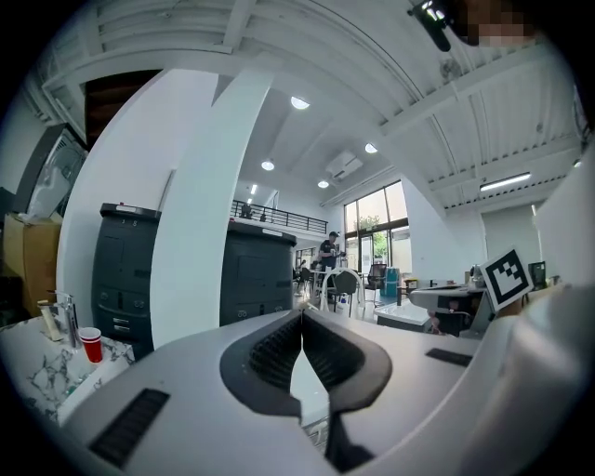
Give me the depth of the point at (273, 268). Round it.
Close to 84 cm.
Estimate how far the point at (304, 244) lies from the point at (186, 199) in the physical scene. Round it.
Around 671 cm.
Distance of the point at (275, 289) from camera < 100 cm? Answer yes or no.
Yes
